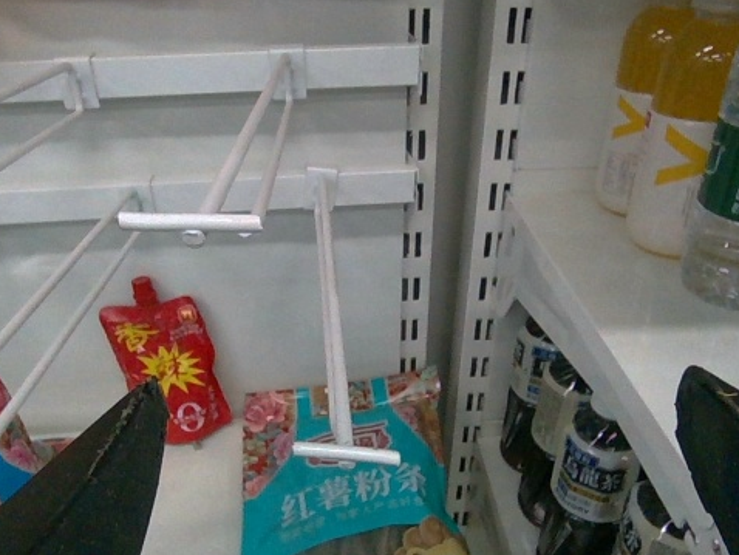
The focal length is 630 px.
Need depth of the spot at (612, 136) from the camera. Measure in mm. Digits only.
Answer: 497
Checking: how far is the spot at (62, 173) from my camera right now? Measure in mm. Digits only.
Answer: 493
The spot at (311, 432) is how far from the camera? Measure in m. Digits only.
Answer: 0.600
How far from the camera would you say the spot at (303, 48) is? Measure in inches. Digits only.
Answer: 17.7
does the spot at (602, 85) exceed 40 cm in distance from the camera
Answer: Yes
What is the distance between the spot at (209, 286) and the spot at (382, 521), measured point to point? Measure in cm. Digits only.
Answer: 25.7
